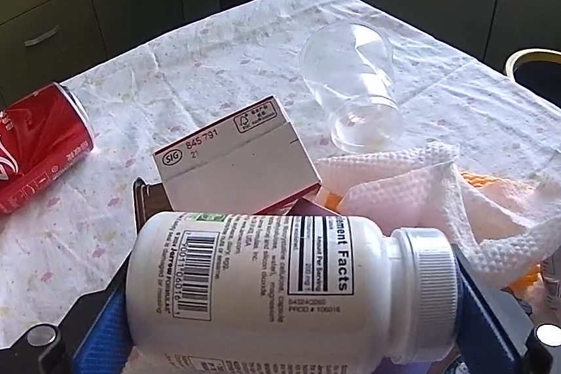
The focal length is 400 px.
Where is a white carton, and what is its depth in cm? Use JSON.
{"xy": [235, 157], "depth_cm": 14.2}
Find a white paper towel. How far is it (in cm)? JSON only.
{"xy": [418, 196], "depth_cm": 19.4}
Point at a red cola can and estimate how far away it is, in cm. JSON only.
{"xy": [25, 157], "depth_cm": 25.0}
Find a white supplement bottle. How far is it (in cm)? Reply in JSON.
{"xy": [281, 295], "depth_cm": 8.8}
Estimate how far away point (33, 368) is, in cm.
5.7
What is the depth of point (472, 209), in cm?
19.6
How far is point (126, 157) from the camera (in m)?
0.30
